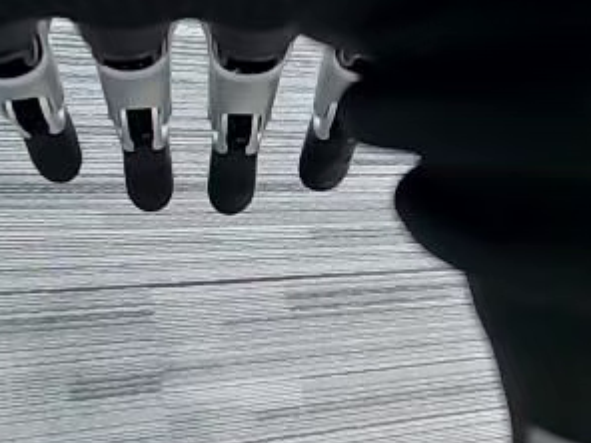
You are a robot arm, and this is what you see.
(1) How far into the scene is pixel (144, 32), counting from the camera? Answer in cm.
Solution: roughly 12.5 cm
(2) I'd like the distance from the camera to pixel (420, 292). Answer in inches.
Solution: roughly 30.5 in
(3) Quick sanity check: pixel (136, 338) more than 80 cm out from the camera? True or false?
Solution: false
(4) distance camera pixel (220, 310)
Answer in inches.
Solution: roughly 25.1 in
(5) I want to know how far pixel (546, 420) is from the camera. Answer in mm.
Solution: roughly 73 mm
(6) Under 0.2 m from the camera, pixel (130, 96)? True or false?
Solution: true
